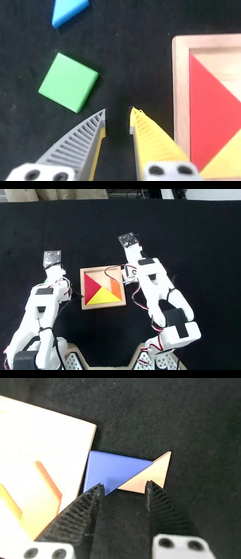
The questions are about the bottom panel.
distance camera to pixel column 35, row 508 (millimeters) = 132
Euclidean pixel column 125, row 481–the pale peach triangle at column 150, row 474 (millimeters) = 20
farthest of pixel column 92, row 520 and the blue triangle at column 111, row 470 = blue triangle at column 111, row 470
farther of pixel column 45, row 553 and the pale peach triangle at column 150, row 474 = pale peach triangle at column 150, row 474
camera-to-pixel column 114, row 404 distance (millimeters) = 126
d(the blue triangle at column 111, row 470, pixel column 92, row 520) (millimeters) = 40
